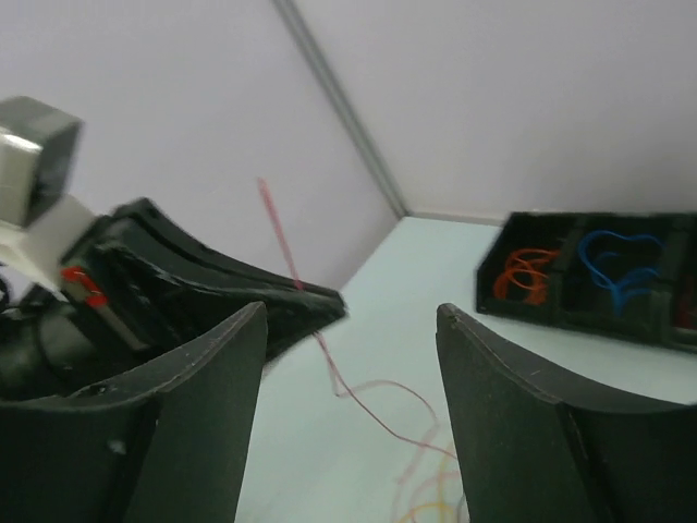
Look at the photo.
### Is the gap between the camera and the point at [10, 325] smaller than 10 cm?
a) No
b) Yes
a)

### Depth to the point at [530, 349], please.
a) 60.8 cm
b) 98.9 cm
a)

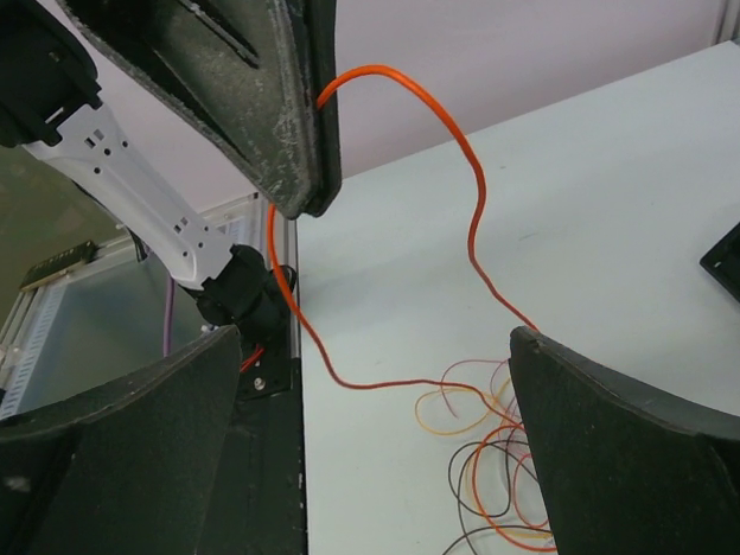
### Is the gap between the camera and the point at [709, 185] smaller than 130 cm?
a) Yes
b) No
a)

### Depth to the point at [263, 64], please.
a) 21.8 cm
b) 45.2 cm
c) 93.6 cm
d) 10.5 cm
d)

